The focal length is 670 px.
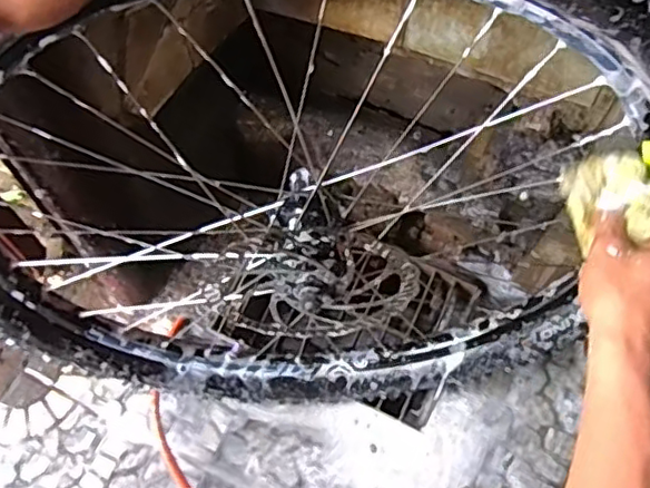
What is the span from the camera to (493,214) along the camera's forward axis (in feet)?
2.46

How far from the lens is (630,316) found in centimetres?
45.0

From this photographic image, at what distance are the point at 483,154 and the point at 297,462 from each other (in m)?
0.42

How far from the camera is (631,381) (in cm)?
43.1

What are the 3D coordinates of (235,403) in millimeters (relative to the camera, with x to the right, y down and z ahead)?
(-110, 191, 857)

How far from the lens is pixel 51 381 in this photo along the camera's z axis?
0.85m

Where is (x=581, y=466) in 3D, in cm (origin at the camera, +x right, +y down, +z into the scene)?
(15.7, 13.3, 43.3)

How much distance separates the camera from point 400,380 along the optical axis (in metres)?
0.80

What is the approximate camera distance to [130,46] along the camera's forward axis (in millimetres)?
555

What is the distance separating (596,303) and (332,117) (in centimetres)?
44.5

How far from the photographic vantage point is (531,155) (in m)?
0.70

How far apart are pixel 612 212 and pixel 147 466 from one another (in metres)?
0.59

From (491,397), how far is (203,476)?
1.171 ft

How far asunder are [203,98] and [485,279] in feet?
1.46

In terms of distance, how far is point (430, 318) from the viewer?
942 mm

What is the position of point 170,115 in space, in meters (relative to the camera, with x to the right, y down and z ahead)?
(-0.175, -0.147, 0.749)

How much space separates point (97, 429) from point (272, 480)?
0.706 feet

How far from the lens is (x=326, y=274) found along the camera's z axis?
0.54 meters
